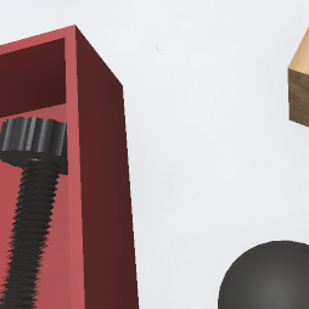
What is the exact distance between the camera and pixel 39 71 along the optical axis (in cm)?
18.6

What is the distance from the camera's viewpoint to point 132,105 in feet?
0.69

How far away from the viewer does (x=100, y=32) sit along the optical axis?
227 millimetres

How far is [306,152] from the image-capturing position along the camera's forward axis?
0.599 ft

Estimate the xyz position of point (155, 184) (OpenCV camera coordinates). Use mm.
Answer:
(0, 13, 195)

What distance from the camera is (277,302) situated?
0.13 metres

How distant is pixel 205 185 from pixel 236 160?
0.02 m

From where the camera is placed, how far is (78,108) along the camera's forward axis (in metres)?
0.15

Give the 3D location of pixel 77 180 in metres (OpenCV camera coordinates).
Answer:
(-0.025, 0.008, 0.147)

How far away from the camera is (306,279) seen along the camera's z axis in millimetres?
132

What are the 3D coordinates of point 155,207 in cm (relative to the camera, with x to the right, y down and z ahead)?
(0.0, 2.2, 19.2)

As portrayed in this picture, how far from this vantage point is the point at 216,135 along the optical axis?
195 millimetres

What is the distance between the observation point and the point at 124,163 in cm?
19.6
